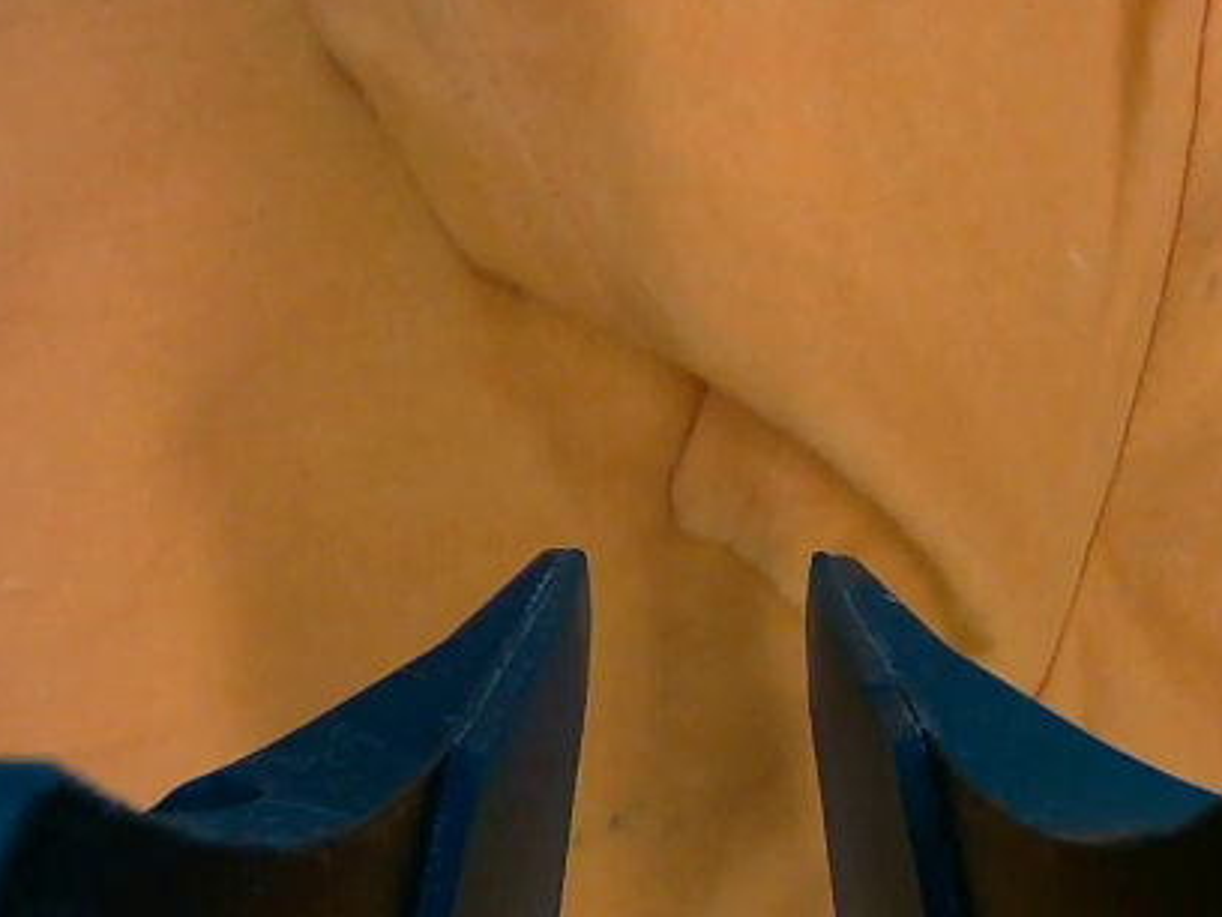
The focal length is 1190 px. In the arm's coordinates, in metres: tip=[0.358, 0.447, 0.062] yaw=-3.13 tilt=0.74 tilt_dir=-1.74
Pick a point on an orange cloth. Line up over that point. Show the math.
Orange cloth: pixel (348, 160)
Spot straight below the gripper: (649, 495)
Error right in the picture ≈ -0.046 m
Error up in the picture ≈ 0.057 m
Picture right, in the arm's axes = (cos(yaw), sin(yaw)) = (cos(-3.13), sin(-3.13)) = (-1.000, -0.012)
Picture up, in the arm's axes = (-sin(yaw), cos(yaw)) = (0.012, -1.000)
Move = error right × picture right + error up × picture up = -0.046 × (-1.000, -0.012) + 0.057 × (0.012, -1.000) = (0.047, -0.056) m
Goal = tip + move = (0.358, 0.447) + (0.047, -0.056) = (0.405, 0.391) m
Distance to move = √(0.047² + (-0.056)²) = 0.073 m
Already lined up (within 0.02 m)? 0.073 ≥ 0.02, so no
